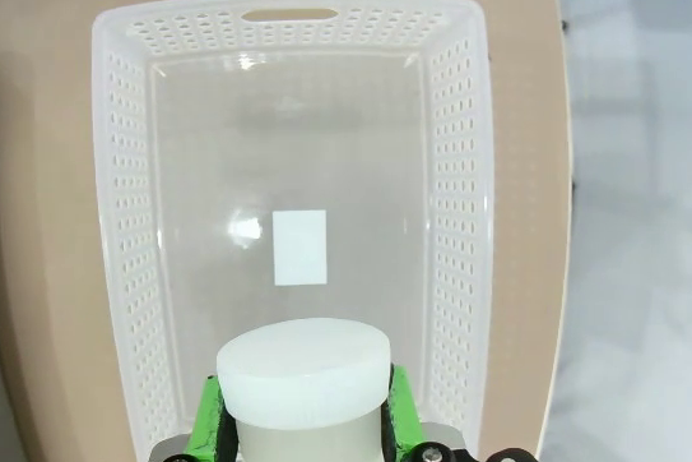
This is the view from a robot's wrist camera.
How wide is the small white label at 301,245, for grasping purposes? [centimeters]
Just about 3.4 cm.

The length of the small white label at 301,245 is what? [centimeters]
My estimate is 4.9 cm.

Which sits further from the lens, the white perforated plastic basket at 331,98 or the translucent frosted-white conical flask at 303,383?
The more distant is the white perforated plastic basket.

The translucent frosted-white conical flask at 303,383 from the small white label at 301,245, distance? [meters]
Roughly 0.202 m in a straight line.

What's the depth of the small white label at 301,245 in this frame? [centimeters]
The camera is 31.2 cm from the small white label at 301,245.

